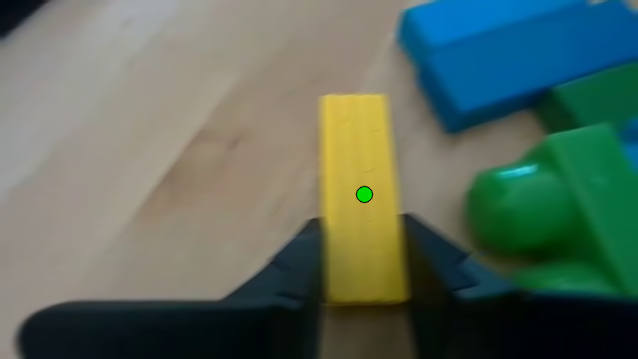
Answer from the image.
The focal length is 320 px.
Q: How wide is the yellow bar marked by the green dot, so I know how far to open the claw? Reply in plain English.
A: For the yellow bar marked by the green dot, the width is 0.9 inches.
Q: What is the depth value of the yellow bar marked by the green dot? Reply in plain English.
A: The yellow bar marked by the green dot appears at a camera distance of 4.0 inches.
